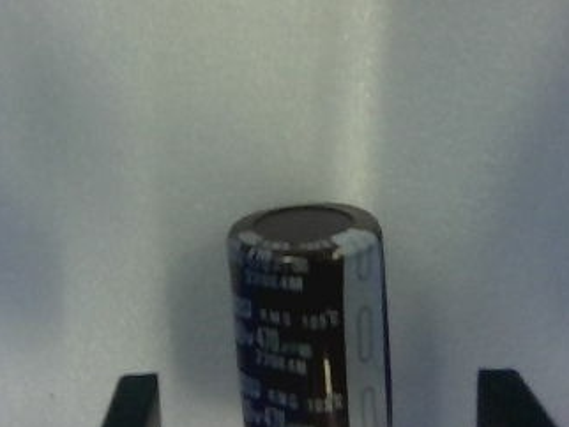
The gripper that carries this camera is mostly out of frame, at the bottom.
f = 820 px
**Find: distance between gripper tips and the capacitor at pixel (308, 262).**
0.031 meters

